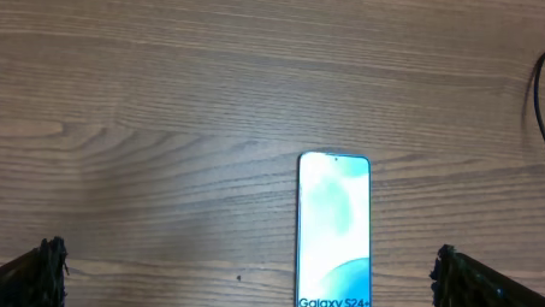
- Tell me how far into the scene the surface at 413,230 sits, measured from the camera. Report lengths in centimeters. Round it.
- 42 cm from the camera.
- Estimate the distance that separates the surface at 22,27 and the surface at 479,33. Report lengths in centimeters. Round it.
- Roughly 51 cm.
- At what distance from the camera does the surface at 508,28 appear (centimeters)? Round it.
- Somewhere near 48 cm.
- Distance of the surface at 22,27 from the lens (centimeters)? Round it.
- Roughly 36 cm from the viewpoint.
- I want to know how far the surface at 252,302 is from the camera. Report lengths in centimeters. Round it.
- 37 cm.
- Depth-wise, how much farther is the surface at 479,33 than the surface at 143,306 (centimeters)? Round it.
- 12 cm.
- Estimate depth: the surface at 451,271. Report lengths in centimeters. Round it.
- Close to 10 cm.
